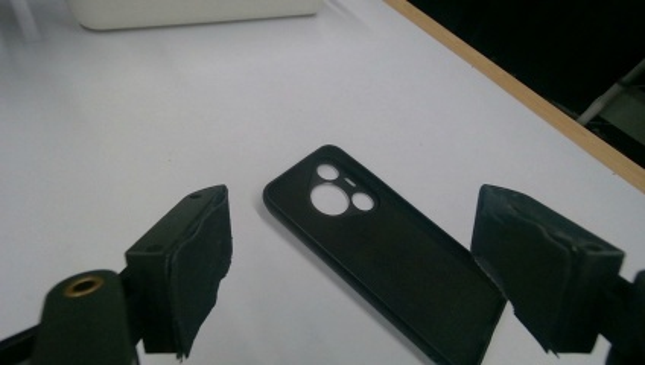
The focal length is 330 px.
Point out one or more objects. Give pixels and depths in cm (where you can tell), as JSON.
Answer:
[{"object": "case", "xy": [388, 257], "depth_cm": 21.9}, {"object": "white bin", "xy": [189, 12]}]

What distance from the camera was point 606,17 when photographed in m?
1.499

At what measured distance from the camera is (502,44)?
174.3cm

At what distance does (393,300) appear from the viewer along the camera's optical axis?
20.0 cm

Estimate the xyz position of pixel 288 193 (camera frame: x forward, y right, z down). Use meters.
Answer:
(0.232, -0.024, 0.008)

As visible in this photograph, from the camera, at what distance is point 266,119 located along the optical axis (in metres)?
0.280

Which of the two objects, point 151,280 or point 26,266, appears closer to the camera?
point 151,280

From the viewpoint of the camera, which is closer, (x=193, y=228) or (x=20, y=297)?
(x=193, y=228)

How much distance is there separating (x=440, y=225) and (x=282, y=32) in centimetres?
27.3

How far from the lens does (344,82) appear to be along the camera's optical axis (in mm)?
339

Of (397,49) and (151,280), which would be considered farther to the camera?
(397,49)

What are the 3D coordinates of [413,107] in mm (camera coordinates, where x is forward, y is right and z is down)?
(340, 94, -77)

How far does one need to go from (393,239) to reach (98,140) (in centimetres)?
21.6

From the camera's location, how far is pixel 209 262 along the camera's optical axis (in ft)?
0.261

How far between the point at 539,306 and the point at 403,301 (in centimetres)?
13.9

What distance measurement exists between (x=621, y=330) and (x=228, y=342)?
0.160 meters

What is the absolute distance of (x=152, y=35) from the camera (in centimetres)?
31.7

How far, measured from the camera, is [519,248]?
0.250ft
